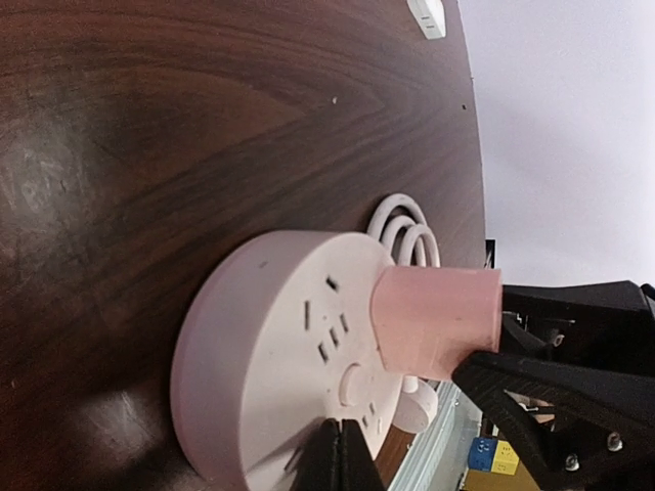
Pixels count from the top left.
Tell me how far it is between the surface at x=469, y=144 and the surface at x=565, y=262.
I'd say 32.3 cm.
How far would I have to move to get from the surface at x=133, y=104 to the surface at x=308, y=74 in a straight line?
7.9 cm
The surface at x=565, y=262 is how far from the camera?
55.0 cm, roughly.
